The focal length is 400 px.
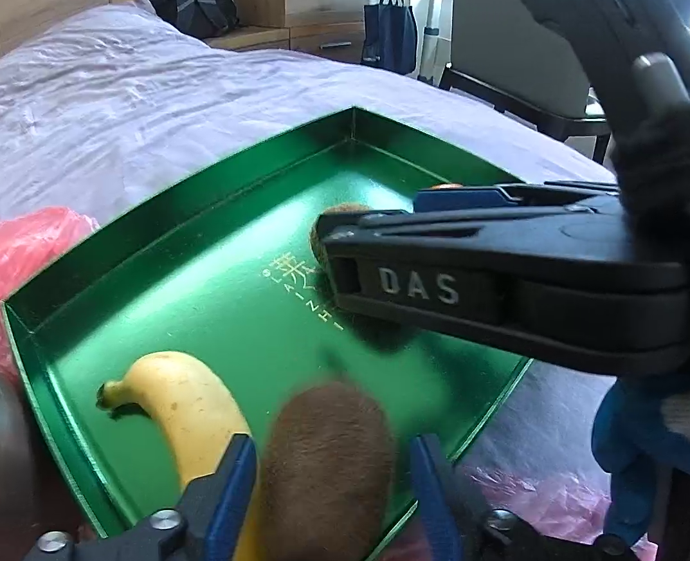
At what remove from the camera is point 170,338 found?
184mm

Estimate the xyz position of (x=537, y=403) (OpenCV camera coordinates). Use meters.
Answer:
(0.091, 0.054, 0.162)

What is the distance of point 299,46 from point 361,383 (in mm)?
1623

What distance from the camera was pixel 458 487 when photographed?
0.274 feet

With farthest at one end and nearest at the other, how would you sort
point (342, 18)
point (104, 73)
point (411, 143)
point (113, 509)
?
1. point (342, 18)
2. point (104, 73)
3. point (411, 143)
4. point (113, 509)

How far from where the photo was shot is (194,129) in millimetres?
349

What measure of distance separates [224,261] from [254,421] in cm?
10.2

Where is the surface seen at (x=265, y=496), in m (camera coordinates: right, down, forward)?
(-0.026, 0.070, 0.113)

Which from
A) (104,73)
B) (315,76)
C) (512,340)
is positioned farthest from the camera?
(104,73)

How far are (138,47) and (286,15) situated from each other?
688mm

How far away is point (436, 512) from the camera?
80 mm

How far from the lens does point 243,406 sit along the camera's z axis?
0.527 ft

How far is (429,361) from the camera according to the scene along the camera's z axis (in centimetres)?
18.0

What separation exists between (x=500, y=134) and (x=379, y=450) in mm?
359

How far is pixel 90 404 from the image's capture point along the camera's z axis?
156 millimetres

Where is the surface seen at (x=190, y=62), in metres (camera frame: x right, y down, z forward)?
(-0.261, -0.393, 0.580)

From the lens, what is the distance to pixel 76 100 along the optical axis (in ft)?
1.628

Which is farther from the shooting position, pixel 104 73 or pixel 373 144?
pixel 104 73

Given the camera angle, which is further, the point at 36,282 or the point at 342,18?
the point at 342,18

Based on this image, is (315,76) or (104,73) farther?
(104,73)

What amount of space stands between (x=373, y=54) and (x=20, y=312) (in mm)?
1579

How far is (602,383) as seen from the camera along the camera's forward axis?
168 millimetres

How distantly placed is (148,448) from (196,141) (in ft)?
0.903
